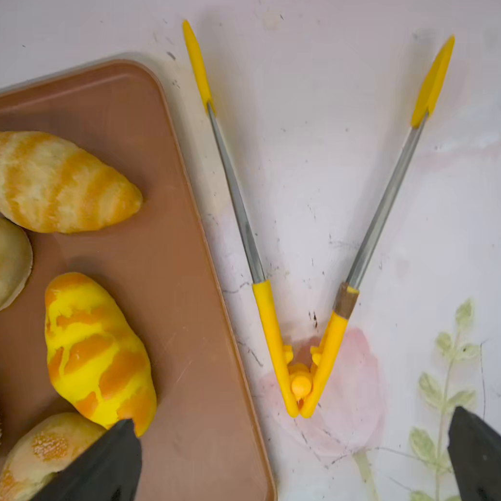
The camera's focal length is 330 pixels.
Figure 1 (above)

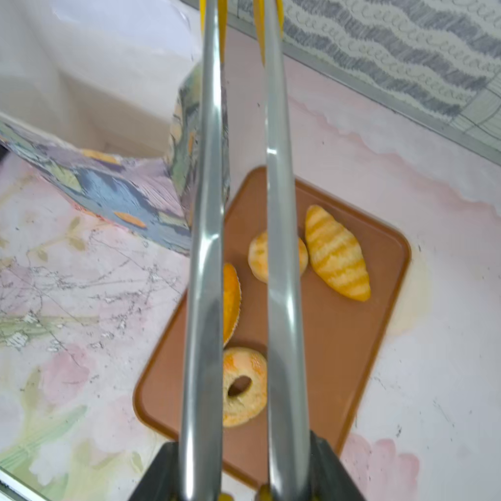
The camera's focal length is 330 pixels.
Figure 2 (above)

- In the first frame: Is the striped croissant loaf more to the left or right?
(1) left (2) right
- 1
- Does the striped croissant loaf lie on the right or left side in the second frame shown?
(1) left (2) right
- 2
